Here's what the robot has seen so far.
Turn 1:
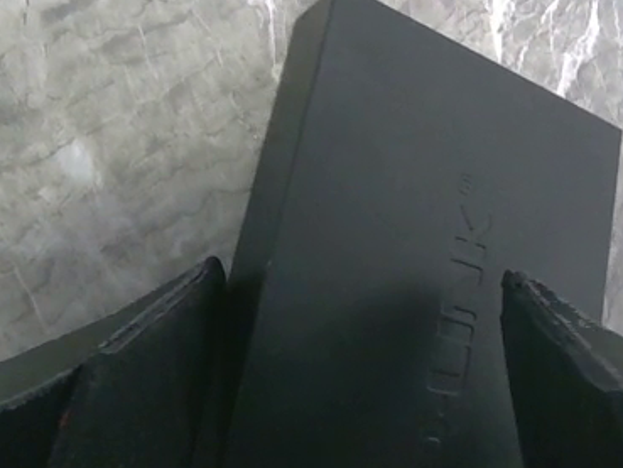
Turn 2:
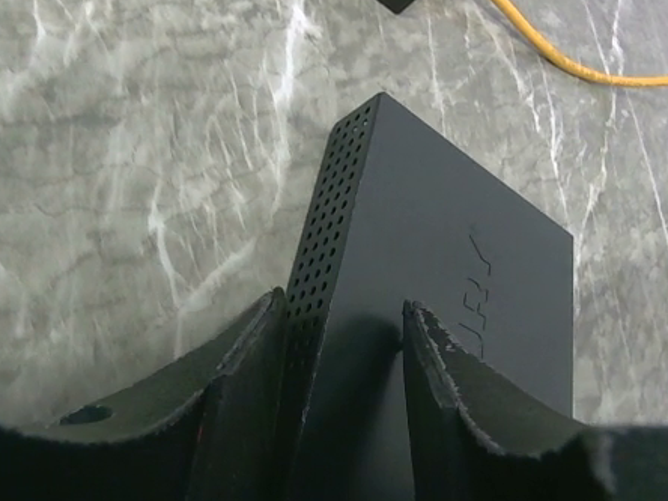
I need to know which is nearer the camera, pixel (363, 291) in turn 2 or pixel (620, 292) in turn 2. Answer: Pixel (363, 291) in turn 2.
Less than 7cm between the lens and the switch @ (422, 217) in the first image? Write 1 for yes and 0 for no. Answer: 0
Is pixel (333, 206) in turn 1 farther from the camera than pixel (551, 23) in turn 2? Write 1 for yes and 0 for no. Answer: 0
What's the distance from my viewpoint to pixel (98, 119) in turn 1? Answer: 15.1cm.
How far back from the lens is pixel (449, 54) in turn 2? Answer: 25.0cm.
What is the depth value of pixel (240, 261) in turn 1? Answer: 14.9cm.
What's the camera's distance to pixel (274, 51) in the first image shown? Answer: 17.0cm.
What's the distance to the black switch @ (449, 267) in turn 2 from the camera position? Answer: 17.0cm.
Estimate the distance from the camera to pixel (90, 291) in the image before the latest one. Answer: 14.7cm.
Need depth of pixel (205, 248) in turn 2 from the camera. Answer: 15.6cm.
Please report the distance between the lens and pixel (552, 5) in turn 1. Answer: 21.5cm.
